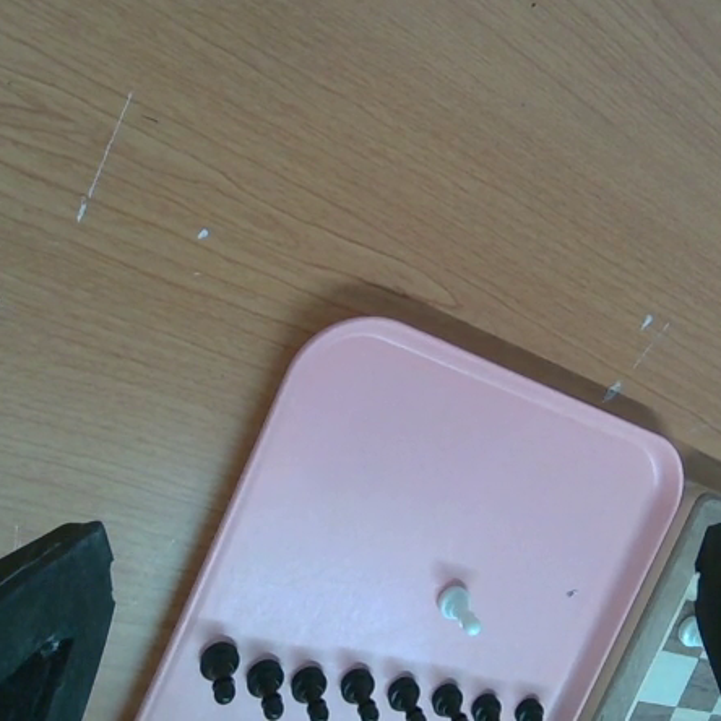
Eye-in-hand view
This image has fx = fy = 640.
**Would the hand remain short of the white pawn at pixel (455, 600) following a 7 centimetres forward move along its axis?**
yep

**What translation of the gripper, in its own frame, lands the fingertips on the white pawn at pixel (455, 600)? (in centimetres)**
right 2.4 centimetres, down 16.5 centimetres and forward 14.4 centimetres

